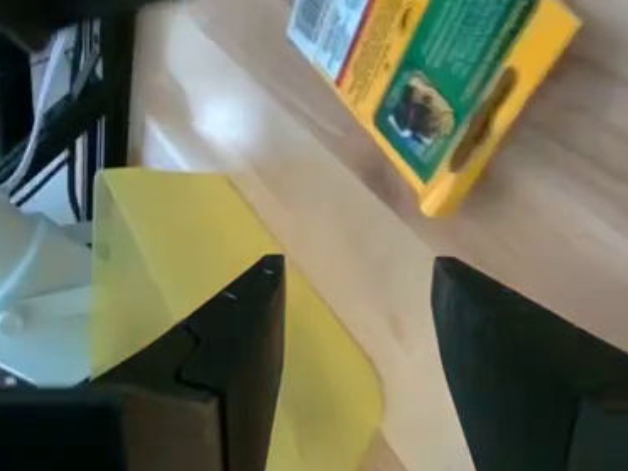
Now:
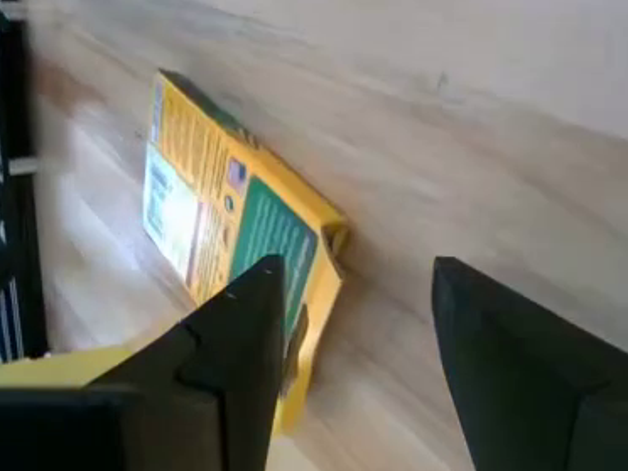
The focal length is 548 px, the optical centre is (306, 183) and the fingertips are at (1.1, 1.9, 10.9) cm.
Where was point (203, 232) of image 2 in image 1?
[372, 21]
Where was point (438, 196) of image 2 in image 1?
out of view
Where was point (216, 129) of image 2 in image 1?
out of view
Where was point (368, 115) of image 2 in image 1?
out of view
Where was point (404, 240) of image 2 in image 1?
out of view
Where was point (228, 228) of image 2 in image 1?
[410, 10]
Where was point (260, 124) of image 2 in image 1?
out of view
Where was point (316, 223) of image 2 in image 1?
out of view
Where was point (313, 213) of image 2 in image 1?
out of view
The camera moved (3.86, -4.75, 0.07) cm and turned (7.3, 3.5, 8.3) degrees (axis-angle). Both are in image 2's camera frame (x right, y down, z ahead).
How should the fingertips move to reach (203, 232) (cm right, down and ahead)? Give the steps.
Match in image 1: (372, 21)
Lens distortion: small
With the camera's turn undone = (372, 21) rotated by (-7.3, -3.5, -8.3) degrees = (319, 90)
Parallax in y = 90 - 232 = -142 px
Pixels from centre = 90 - 183 = -93 px
Depth = (focal length * move down - pixels from centre * move ahead) / parallax = (548 * (-4.75) - (-93) * 0.07) / (-142) = (-2603 - (-6.51)) / (-142) = -2596.49 / (-142) = 18.3 cm
Right of the camera = (x - centre x) * depth / focal length = (203 - 306) * 18.3 / 548 = -3.4 cm
Down from the camera = (y - centre y) * depth / focal length = (232 - 183) * 18.3 / 548 = 1.6 cm
Offset = (right, down, depth) - fingertips = (-3.4, 1.6, 18.3) - (1.1, 1.9, 10.9) = (-4.5, -0.3, 7.4) cm
If I closed now, would that point be between the fingertips? no
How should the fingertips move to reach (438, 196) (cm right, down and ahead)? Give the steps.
Match in image 1: out of view, so can't triangulate
Estimated depth: about 11.9 cm
Right of the camera = (x - centre x) * depth / focal length = (438 - 306) * 11.9 / 548 = 2.9 cm
Down from the camera = (y - centre y) * depth / focal length = (196 - 183) * 11.9 / 548 = 0.3 cm
Offset = (right, down, depth) - fingertips = (2.9, 0.3, 11.9) - (1.1, 1.9, 10.9) = (1.8, -1.6, 1.0) cm
If I closed now, would that point be between the fingertips? maybe
